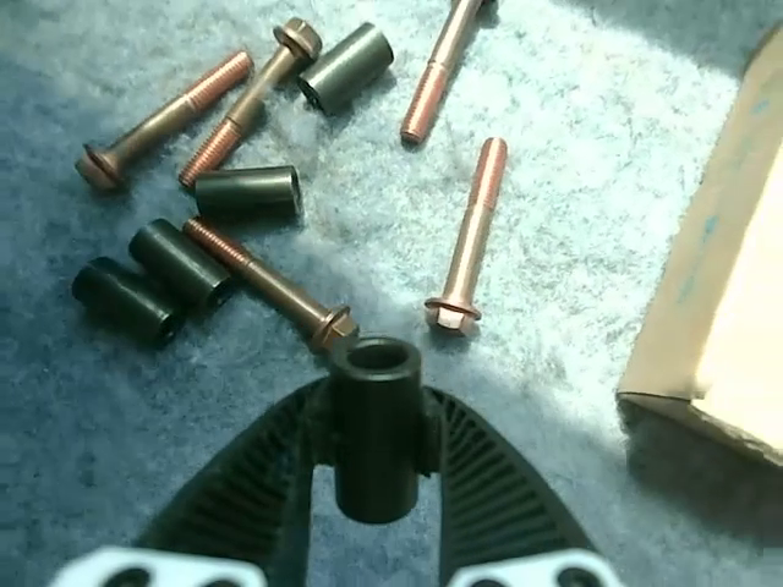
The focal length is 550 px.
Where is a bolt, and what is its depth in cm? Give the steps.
Pixel: (102, 168)
Opposite edges: (83, 177), (236, 84)
Apparent size = √((236 - 83)² + (177 - 84)²) = 179 px
Real size ≈ 6.4 cm
Distance from the camera = focal length · real size / apparent size = 550 · 6.4 / 179 = 19.7 cm
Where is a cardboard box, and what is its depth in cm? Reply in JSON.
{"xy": [705, 363], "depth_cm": 14.5}
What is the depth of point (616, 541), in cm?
18.7
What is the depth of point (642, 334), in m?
0.193
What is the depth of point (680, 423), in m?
0.190
